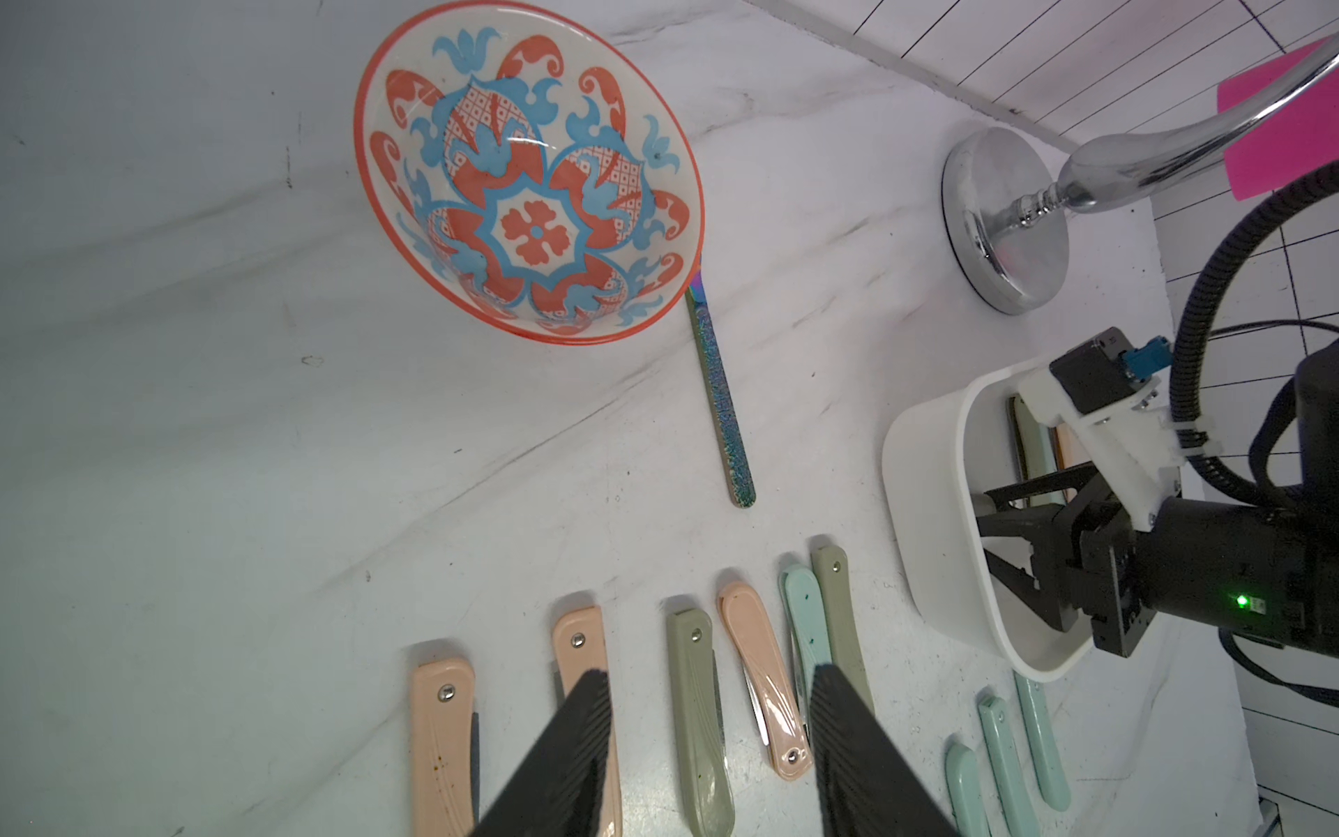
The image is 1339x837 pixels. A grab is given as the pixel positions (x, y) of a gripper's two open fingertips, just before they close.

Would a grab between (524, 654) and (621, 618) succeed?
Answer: Yes

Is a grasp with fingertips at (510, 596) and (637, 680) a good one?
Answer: Yes

